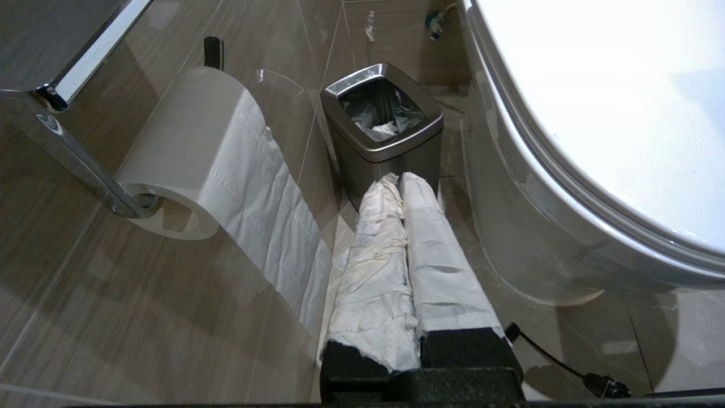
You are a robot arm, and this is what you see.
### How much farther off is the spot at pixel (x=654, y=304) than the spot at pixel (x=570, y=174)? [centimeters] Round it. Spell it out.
thirty-four centimetres

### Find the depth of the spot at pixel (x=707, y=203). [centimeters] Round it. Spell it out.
thirty-three centimetres

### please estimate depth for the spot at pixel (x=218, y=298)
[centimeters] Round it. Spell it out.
forty centimetres

